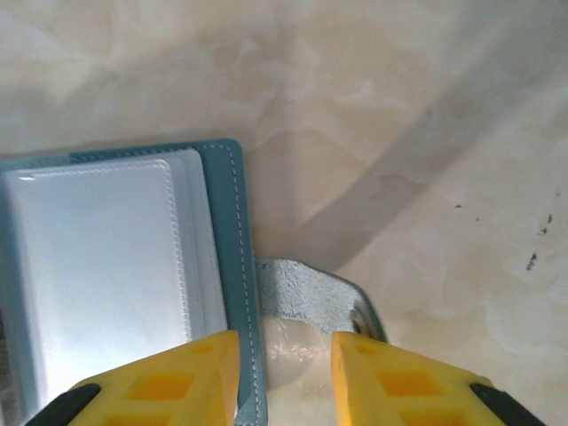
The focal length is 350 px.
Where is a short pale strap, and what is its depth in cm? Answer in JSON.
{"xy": [306, 306], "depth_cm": 12.3}
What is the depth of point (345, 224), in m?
0.12
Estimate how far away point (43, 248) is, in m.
0.12
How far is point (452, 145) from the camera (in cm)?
11.8
